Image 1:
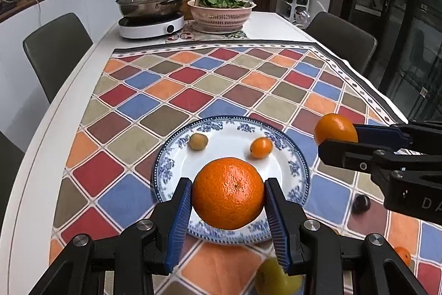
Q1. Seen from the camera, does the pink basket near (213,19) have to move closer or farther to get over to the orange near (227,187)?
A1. Closer.

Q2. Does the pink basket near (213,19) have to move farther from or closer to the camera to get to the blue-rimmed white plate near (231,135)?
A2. Closer.

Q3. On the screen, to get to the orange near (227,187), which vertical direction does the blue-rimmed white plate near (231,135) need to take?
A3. Down.

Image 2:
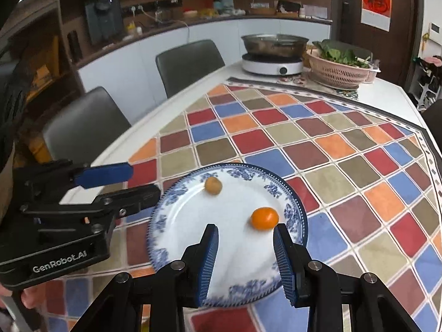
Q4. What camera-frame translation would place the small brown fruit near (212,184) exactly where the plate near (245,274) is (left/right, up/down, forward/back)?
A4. 4.9cm right; 10.3cm down; 7.5cm back.

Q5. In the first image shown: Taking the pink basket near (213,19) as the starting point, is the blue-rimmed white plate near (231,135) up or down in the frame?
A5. Down.

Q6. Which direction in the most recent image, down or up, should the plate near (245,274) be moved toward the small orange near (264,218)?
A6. Up.

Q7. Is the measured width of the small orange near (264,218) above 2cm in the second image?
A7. Yes.

